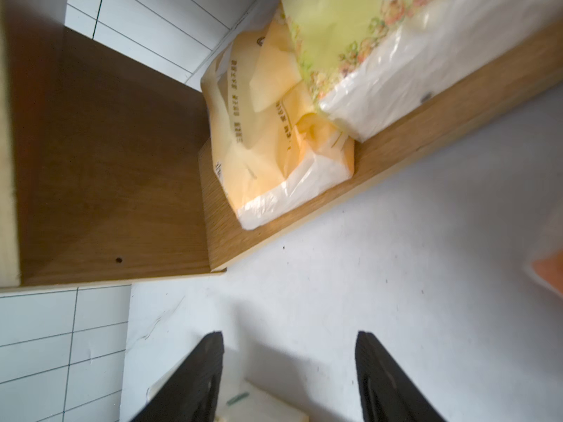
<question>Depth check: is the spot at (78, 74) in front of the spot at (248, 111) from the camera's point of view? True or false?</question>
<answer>False</answer>
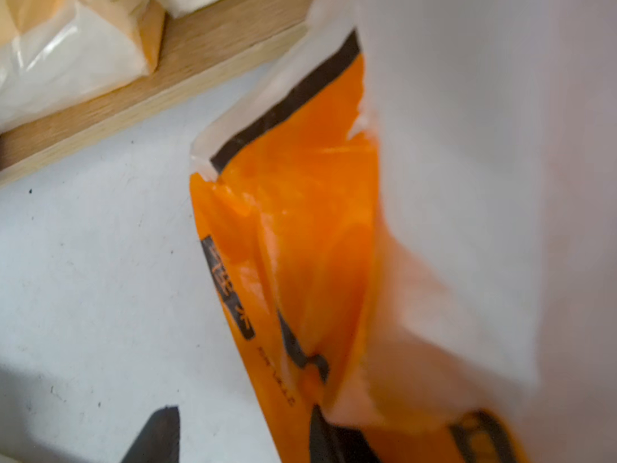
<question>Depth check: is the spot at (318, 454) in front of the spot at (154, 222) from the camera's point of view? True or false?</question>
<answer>True</answer>
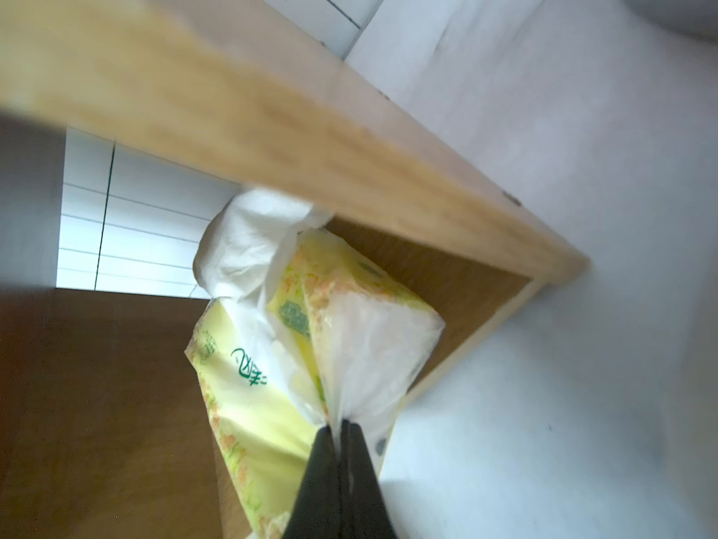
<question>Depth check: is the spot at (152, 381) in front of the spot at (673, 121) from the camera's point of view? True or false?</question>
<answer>False</answer>
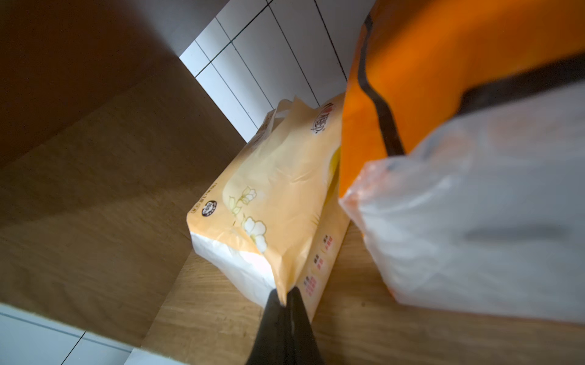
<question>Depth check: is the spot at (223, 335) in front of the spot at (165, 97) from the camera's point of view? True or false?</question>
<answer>True</answer>
